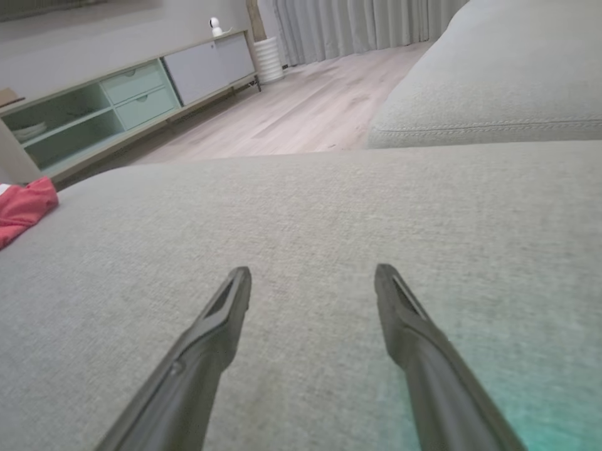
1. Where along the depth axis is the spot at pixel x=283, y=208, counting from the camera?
Maybe 0.20 m.
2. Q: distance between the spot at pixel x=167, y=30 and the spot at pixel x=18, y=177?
Best guess: 1.54 m.
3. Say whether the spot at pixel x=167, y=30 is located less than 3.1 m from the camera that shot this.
yes
